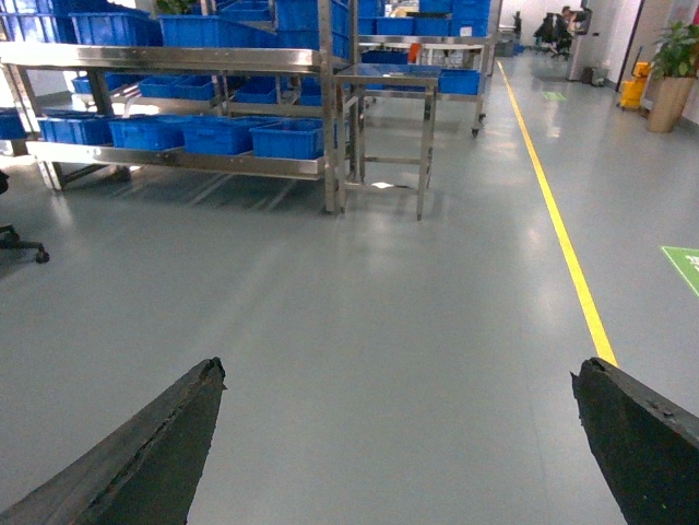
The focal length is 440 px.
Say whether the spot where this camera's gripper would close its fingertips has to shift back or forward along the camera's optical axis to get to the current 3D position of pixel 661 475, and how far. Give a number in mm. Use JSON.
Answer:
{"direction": "back", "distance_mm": 25}

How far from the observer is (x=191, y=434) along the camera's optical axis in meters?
0.084

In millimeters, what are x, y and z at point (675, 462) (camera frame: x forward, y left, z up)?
(73, -54, -32)

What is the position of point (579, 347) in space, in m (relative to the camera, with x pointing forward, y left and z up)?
(1.609, -0.821, -0.273)

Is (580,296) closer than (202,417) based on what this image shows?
No

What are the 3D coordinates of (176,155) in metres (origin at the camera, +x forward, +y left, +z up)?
(2.495, 1.021, 0.667)

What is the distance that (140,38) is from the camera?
228.4 centimetres

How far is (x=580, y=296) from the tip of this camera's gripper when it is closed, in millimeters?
2032

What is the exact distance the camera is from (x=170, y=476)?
0.256 feet

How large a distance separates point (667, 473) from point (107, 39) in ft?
9.393

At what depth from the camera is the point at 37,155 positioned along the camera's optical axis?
2.741 meters

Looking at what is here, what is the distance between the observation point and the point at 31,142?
8.902 ft

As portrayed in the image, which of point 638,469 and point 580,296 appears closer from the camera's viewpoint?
point 638,469

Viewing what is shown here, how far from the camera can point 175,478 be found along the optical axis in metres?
0.080

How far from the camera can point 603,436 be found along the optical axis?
0.296ft

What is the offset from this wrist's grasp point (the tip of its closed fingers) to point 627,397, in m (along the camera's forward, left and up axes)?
(-0.017, -0.044, -0.001)

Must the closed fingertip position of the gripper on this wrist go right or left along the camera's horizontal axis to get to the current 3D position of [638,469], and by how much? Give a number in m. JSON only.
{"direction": "right", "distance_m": 0.044}

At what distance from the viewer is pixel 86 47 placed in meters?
2.310

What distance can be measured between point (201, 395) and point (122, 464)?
0.83 inches

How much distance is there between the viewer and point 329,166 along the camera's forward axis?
8.091ft

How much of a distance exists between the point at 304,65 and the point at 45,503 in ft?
7.479

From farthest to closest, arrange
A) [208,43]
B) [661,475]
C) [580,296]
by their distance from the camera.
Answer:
[208,43] > [580,296] > [661,475]

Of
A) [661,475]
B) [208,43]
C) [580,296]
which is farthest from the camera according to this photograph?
[208,43]

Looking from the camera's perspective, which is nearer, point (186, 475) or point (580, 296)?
point (186, 475)

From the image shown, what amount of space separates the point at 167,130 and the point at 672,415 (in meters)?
2.877
